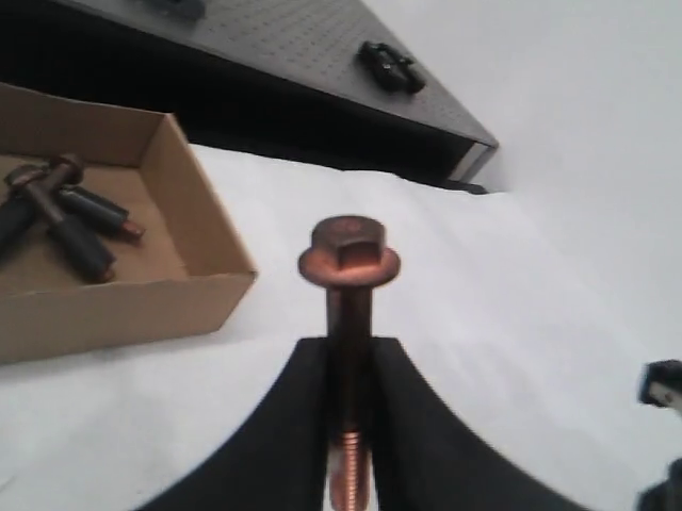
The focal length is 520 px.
**Question:** depth from camera for the bolt seen at <345, 309>
Report lengths in inches.
**Answer:** 3.8

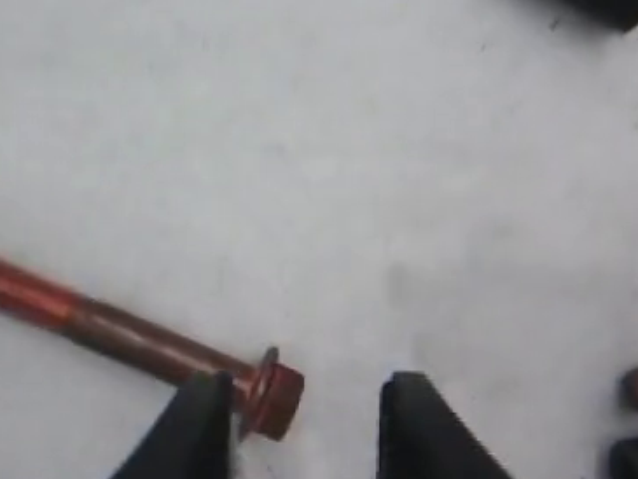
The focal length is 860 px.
**Question:** depth from camera for the point at <471, 292>
Report lengths in inches.
**Answer:** 7.4

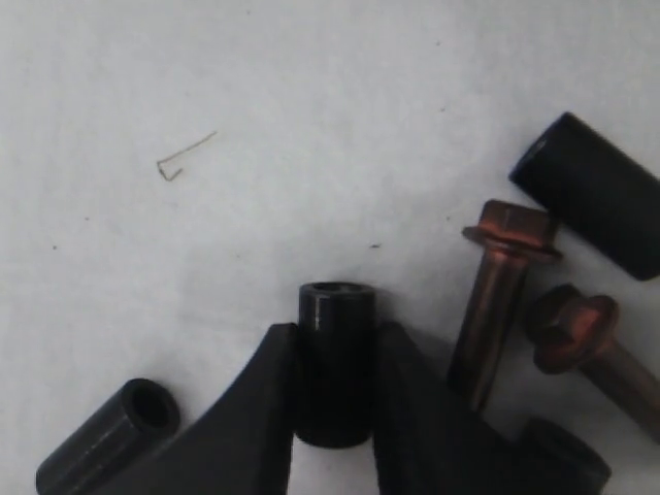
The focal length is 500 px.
**Question:** depth from camera for the point at <205, 171>
Report lengths in inches.
**Answer:** 5.2

